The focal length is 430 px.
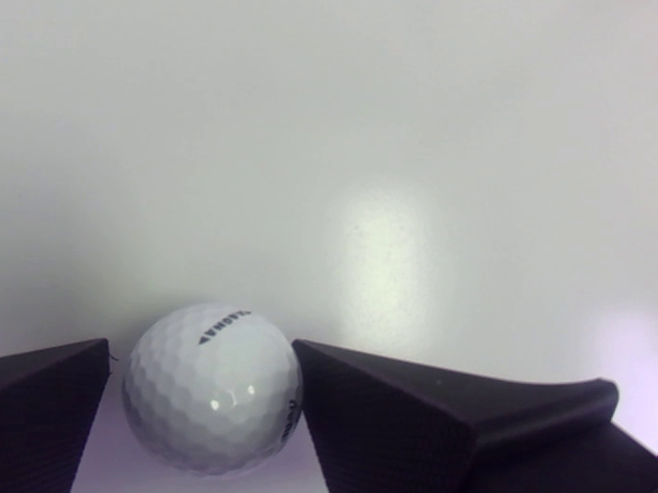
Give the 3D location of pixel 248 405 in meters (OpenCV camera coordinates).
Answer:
(-0.017, 0.036, 0.091)

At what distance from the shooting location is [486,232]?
142 millimetres

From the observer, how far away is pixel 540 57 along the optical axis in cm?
15.8

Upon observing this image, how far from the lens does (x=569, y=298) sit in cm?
14.9

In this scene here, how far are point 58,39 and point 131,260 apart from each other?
0.08 metres

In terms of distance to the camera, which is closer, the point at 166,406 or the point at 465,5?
the point at 166,406

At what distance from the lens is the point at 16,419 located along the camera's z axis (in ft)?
0.19

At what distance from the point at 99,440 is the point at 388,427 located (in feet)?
0.29

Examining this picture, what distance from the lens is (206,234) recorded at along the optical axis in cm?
12.0

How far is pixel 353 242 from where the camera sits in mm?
130

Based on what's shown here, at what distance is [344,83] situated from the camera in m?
0.14

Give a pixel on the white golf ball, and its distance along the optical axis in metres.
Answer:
[211, 385], 0.089 metres

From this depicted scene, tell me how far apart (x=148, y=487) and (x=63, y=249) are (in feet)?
0.26

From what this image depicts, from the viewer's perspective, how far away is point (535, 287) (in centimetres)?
14.5

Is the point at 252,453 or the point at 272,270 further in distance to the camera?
the point at 272,270

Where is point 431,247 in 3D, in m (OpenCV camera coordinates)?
(0.033, 0.001, 0.136)

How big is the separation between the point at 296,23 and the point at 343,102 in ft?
0.11

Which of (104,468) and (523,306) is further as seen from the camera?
(523,306)
